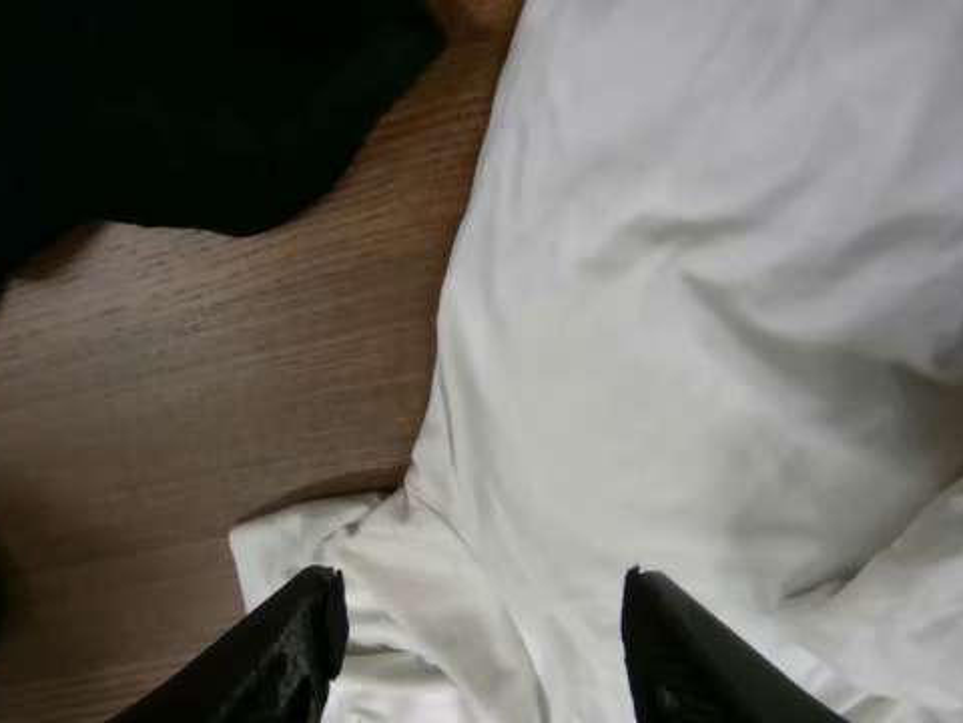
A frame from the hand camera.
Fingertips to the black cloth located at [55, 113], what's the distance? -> About 20.6 cm.
